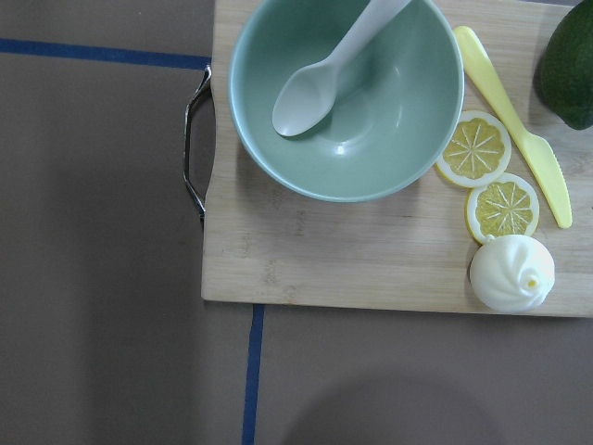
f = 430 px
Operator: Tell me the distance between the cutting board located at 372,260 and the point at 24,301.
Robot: 0.268 metres
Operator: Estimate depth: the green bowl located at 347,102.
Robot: 0.303 metres
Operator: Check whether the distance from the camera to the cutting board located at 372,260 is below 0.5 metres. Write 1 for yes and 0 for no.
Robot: 1
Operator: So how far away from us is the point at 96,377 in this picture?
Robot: 0.332 metres
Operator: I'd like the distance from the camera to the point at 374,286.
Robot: 0.333 metres
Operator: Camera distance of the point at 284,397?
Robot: 0.341 metres
